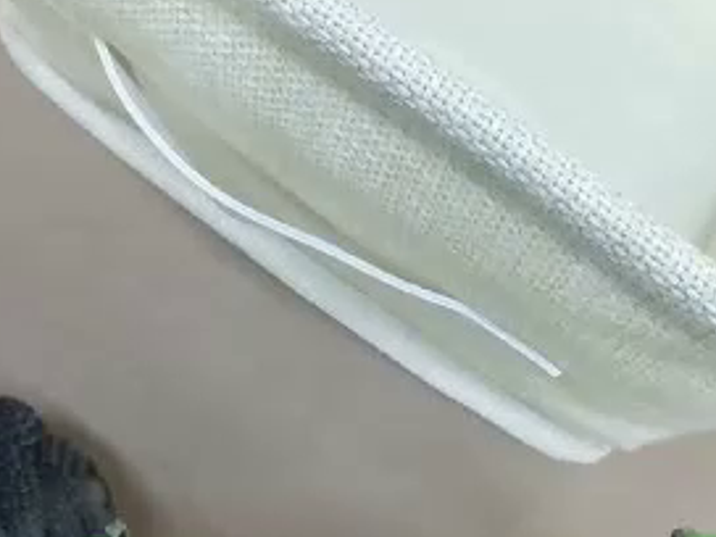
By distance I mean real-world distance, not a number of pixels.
distance the spot at pixel (x=27, y=127) and the spot at pixel (x=254, y=151)
~4.4 inches
how far past the spot at pixel (x=504, y=146) is the spot at pixel (x=201, y=222), depth-wise
~5.5 inches
Using depth, how far is the spot at pixel (x=259, y=306) from the spot at pixel (x=504, y=146)?
~5.8 inches
